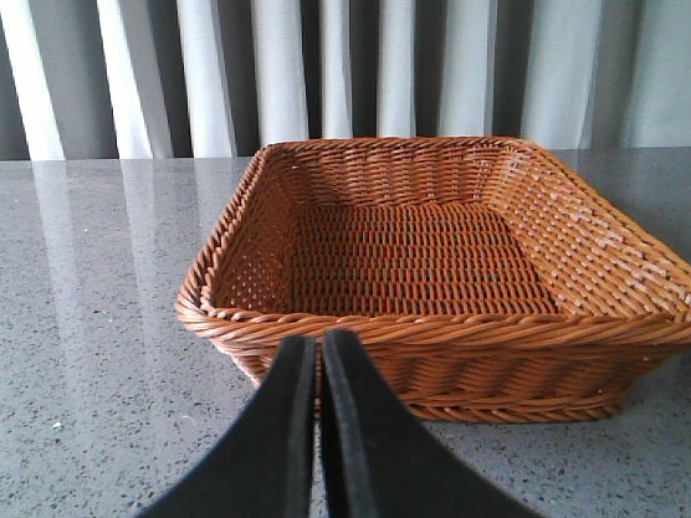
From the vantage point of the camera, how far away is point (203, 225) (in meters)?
0.544

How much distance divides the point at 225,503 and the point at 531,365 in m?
0.222

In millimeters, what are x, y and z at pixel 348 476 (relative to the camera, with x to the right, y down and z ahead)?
(0, 26, 74)

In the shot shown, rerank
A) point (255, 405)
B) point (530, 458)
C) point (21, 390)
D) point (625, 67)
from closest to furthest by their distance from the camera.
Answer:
point (255, 405) < point (530, 458) < point (21, 390) < point (625, 67)

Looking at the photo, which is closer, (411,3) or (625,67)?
(411,3)

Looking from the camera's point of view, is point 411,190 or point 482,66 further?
point 482,66

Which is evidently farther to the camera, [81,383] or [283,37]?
[283,37]

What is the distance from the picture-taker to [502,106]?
2.563 feet

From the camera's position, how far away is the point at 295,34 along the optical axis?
0.718 meters

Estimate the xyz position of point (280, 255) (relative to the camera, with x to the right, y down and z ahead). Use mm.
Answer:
(-46, -3, 426)

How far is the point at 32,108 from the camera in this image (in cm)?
72.9

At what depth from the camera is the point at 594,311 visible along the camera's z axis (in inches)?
13.59

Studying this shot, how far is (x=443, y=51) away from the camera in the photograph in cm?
73.1

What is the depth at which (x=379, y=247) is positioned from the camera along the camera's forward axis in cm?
46.4

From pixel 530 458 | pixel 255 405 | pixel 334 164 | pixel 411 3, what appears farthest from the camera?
pixel 411 3

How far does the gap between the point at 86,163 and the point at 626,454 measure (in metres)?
0.668

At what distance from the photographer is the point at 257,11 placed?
71.0 centimetres

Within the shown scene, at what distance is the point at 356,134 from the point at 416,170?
25.9 centimetres

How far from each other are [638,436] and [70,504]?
0.821 feet

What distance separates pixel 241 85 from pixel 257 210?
0.403 meters

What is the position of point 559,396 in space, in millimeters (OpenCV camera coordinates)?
(98, 63, 289)

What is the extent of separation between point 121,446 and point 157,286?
16.3 cm

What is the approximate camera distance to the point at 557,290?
1.272 ft
